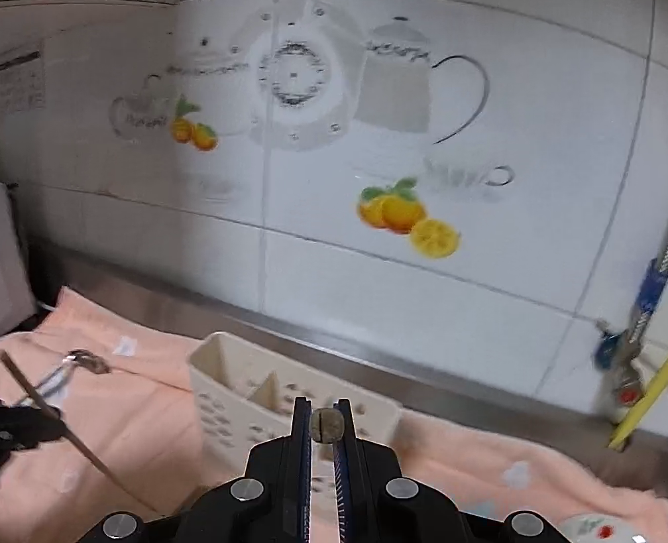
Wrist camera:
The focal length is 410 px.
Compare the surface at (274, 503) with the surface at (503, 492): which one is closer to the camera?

the surface at (274, 503)

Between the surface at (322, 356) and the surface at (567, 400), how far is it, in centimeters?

27.9 cm

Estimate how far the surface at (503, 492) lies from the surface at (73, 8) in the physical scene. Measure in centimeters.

82.1 cm

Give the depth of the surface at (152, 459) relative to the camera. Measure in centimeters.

39.0 cm

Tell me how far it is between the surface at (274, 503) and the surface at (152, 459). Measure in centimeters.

40.7 cm

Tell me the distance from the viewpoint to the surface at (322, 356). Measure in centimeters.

43.8 cm

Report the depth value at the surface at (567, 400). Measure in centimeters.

37.6 cm

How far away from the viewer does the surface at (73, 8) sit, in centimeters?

38.2 cm

